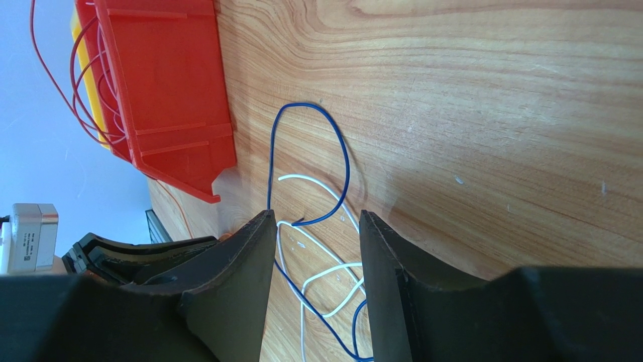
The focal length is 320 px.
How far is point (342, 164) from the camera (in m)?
0.171
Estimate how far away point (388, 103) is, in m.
0.139
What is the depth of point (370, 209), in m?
0.161
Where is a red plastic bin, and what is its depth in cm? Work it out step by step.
Location: (159, 31)
Endpoints: (118, 106), (225, 90)
Size in pixels = √((225 - 118)² + (106 - 90)²) = 108 px
Actual size ≈ 7.8 cm
Distance from the camera = focal length · actual size / size in pixels = 320 · 7.8 / 108 = 23.1 cm
